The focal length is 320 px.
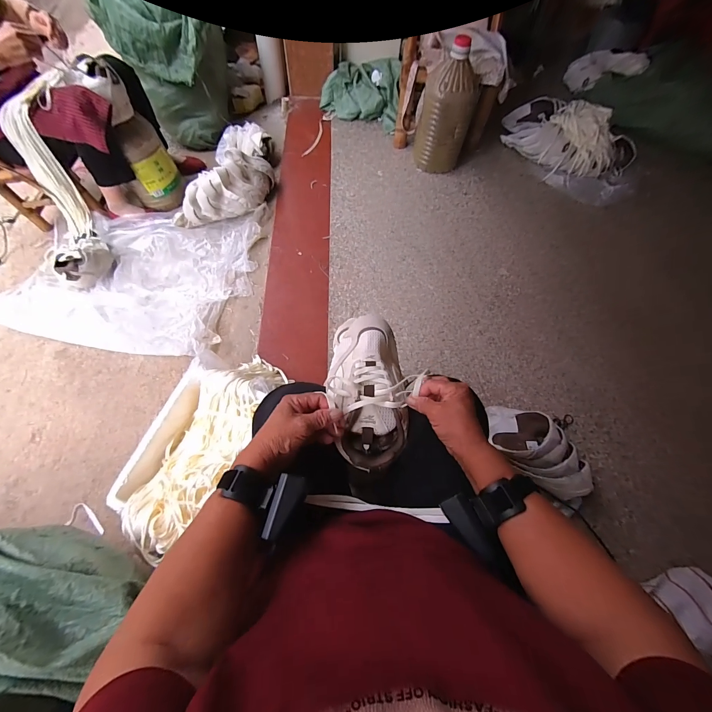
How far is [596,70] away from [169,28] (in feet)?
6.370

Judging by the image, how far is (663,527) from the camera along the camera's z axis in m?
0.786

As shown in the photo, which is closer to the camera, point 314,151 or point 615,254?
point 615,254

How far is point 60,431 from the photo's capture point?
0.949 m

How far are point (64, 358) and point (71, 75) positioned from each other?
33.57 inches

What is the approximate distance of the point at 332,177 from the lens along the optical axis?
1350 mm

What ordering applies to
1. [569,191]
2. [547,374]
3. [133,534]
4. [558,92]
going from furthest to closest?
[558,92] → [569,191] → [547,374] → [133,534]

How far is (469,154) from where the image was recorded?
146.6 cm

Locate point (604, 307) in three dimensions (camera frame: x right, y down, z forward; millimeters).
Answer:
(860, -169, 1124)

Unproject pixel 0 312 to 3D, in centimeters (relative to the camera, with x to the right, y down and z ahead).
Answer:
(-121.0, -14.7, 110.5)

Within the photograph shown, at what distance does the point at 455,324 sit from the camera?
106.3cm

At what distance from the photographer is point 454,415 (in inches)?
15.33

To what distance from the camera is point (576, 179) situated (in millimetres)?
1368

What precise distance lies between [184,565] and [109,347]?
1025 mm

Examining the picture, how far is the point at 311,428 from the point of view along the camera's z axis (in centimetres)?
40.2

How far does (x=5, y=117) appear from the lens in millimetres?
964

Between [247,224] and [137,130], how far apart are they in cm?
45.0

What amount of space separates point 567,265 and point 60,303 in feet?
5.890

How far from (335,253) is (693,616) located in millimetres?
1270

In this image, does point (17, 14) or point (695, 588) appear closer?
point (695, 588)

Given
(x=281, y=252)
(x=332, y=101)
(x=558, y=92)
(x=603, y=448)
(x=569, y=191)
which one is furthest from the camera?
(x=558, y=92)

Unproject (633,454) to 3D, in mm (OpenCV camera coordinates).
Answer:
(730, 261, 855)

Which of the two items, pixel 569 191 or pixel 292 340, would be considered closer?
pixel 292 340
